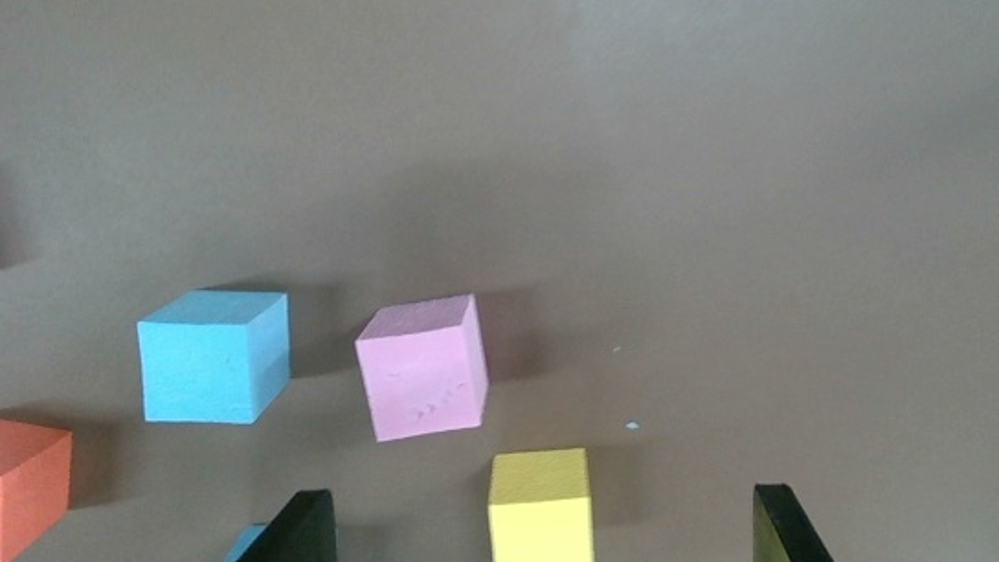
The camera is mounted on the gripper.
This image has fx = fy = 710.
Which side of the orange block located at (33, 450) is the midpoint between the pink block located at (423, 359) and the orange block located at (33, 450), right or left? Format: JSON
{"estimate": "right"}

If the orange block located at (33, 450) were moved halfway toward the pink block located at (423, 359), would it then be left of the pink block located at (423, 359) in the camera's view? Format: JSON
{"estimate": "yes"}

